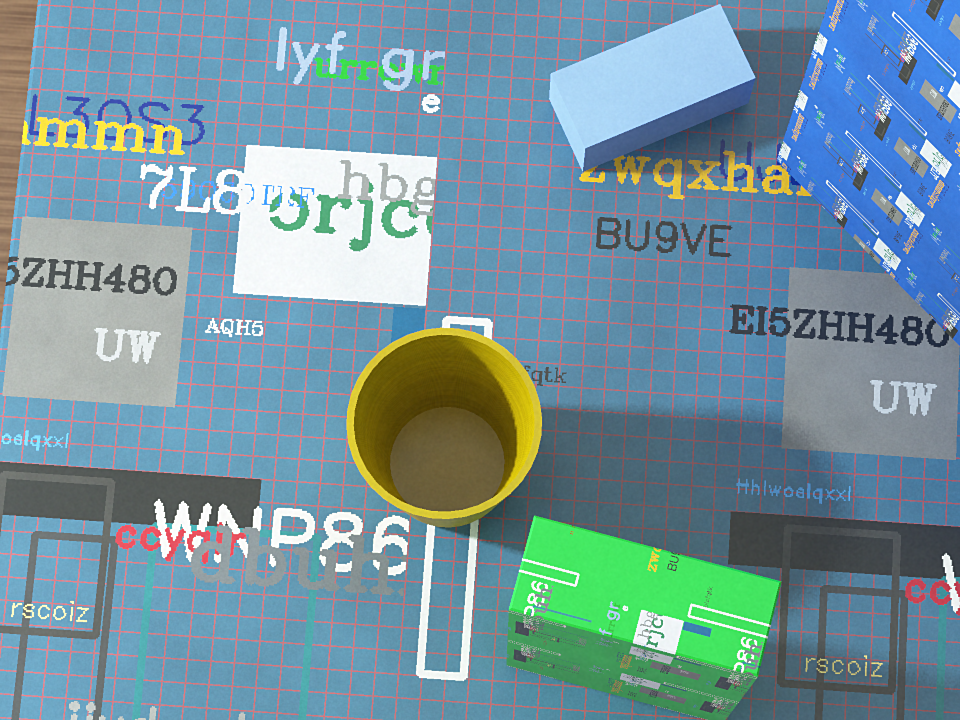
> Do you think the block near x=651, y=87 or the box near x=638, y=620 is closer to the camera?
The box.
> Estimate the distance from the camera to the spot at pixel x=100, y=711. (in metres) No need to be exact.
1.2 metres.
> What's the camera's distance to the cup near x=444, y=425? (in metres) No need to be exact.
1.2 metres.
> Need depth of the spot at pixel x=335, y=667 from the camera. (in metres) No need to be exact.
1.2 metres.
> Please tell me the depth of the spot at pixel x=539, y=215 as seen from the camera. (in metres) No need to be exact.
1.2 metres.
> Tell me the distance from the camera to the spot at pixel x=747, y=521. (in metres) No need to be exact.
1.2 metres.
